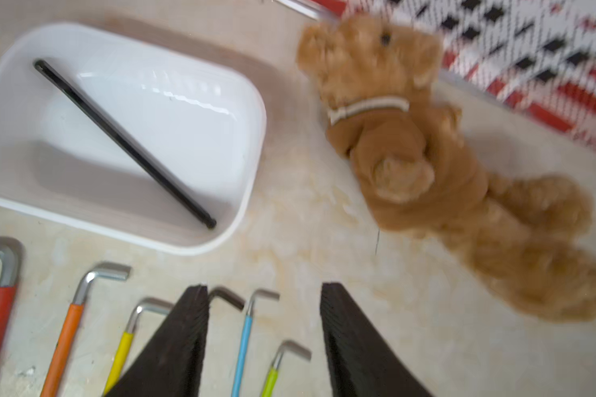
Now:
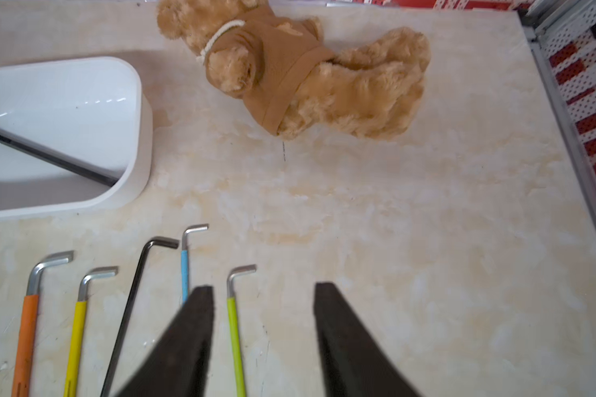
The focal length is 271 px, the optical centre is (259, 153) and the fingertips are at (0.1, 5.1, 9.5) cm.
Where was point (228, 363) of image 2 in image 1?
out of view
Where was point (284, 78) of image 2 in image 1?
[443, 199]
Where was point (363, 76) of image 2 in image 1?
[544, 250]
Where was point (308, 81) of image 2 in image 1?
[469, 214]
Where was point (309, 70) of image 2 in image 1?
[474, 203]
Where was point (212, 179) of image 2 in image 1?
[296, 243]
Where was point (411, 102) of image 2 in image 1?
out of view
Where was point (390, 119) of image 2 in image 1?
[560, 315]
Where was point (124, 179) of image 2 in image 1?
[227, 235]
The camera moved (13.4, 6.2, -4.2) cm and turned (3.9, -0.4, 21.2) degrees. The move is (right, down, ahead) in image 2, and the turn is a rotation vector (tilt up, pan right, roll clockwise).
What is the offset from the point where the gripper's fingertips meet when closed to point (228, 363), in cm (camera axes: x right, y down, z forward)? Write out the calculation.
In image 1: out of view, so can't triangulate
Depth ~ 26.4 cm
Right of the camera ~ -3.1 cm
Down from the camera ~ 19.2 cm
Offset = (right, down, depth) - fingertips = (-3.1, 19.2, 26.4) - (0.1, 5.1, 9.5) = (-3.2, 14.1, 16.9) cm
Between the fingers? no
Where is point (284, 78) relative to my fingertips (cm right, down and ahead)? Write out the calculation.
In image 1: (443, 199)
Lens distortion: small
With the camera's turn undone = (443, 199) rotated by (-3.9, 0.4, -21.2) degrees = (454, 147)
Shift in x = 454 - 284 = 170 px
Pixels from centre = 454 - 259 = 195 px
Depth = (focal length * move right - pixels from centre * move ahead) / shift = (271 * 13.4 - 195 * (-4.2)) / 170 = (3631.4 - (-819)) / 170 = 4450.4 / 170 = 26.2 cm
Right of the camera ~ 2.4 cm
Down from the camera ~ -6.8 cm
Offset = (right, down, depth) - fingertips = (2.4, -6.8, 26.2) - (0.1, 5.1, 9.5) = (2.3, -11.9, 16.7) cm
Between the fingers? no
